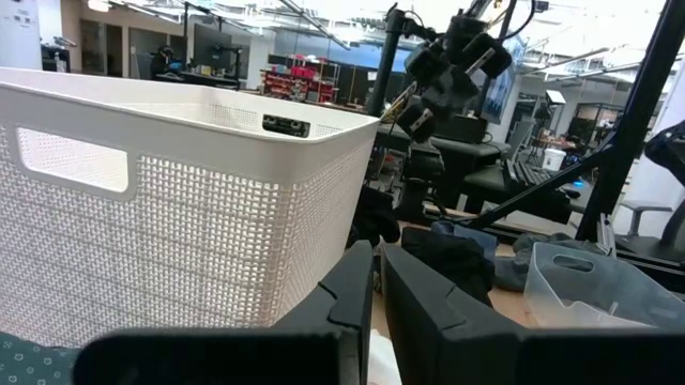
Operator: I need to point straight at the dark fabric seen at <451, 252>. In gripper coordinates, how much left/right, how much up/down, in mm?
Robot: 135 to the right; 184 down
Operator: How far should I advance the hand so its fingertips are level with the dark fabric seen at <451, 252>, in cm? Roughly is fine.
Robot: 33
